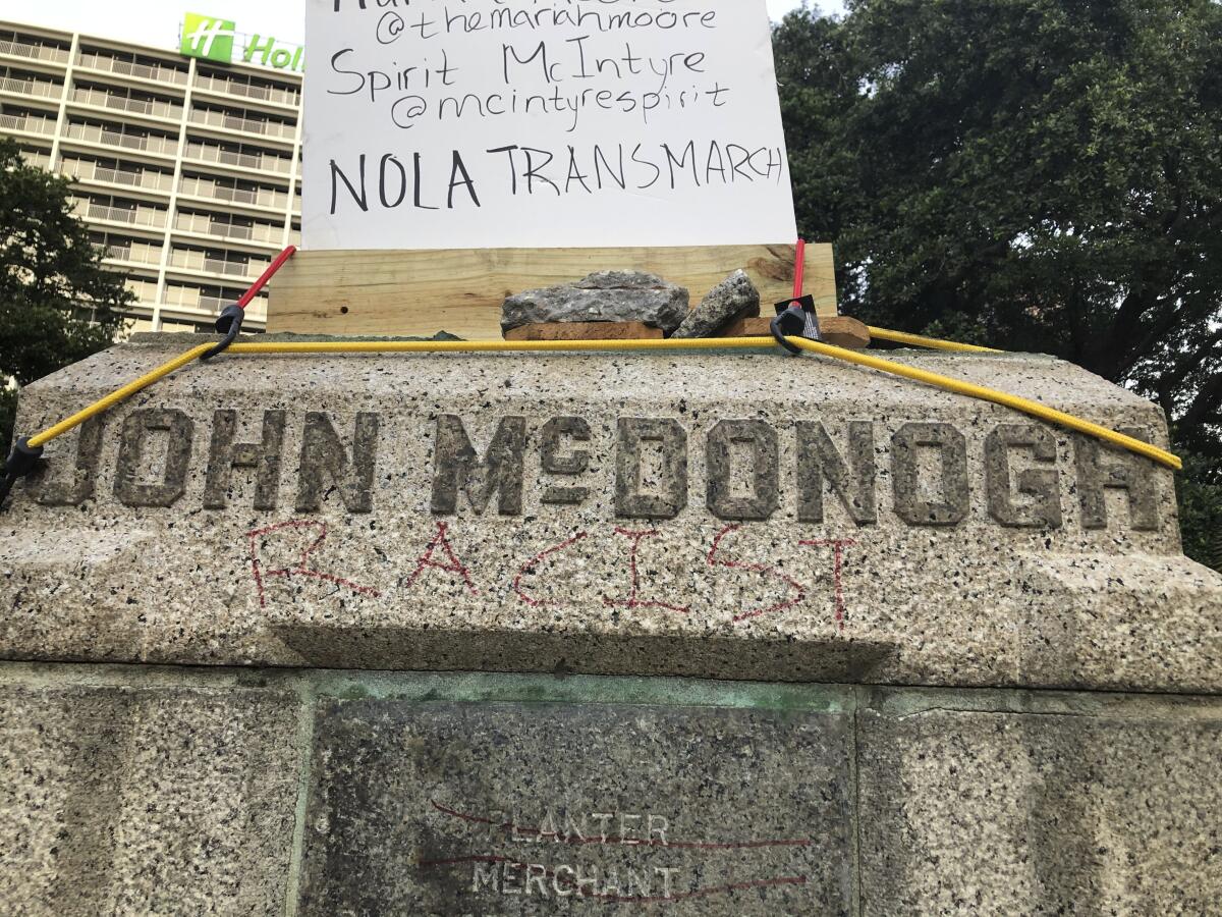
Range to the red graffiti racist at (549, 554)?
40.6 inches
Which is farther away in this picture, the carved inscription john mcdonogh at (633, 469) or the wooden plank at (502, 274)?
the wooden plank
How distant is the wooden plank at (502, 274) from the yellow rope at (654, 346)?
9.9 inches
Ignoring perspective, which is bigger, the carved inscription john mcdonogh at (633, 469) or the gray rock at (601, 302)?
the carved inscription john mcdonogh
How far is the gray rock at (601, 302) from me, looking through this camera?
47.9 inches
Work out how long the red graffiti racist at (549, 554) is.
22.0 inches
